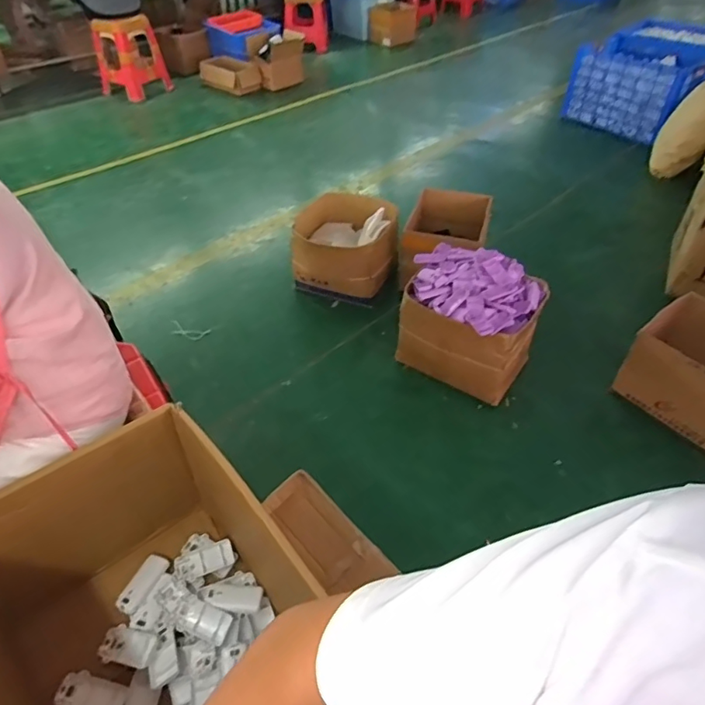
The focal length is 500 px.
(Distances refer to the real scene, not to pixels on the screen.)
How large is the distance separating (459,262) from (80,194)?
1718mm

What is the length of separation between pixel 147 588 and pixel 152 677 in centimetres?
13.4

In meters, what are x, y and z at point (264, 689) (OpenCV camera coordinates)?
(-0.056, 0.215, 0.322)

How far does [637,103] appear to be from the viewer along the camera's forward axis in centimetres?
216.8

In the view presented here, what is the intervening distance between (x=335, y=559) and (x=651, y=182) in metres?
2.112

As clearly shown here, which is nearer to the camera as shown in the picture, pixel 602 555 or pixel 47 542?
pixel 602 555

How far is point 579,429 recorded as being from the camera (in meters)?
1.369

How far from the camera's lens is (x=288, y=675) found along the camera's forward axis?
0.326 m

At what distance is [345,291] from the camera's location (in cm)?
169.3

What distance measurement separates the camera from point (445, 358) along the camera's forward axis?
1399 mm

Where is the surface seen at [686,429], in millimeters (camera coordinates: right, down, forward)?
(839, 194, 1268)

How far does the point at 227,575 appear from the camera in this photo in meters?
0.832

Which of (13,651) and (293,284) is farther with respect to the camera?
(293,284)

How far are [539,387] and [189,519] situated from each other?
3.313 feet

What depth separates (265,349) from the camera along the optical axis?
158.8 cm

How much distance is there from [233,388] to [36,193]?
1.409m

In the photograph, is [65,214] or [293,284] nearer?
[293,284]

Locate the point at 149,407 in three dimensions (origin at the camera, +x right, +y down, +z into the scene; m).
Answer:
(-0.345, 0.093, 0.857)

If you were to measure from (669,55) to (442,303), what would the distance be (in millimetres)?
1902

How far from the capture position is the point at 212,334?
165.8cm

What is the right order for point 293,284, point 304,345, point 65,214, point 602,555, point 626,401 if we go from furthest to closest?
point 65,214 > point 293,284 > point 304,345 > point 626,401 > point 602,555

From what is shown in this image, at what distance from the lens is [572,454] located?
1.333m

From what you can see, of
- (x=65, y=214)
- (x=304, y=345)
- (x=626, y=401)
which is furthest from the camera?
(x=65, y=214)
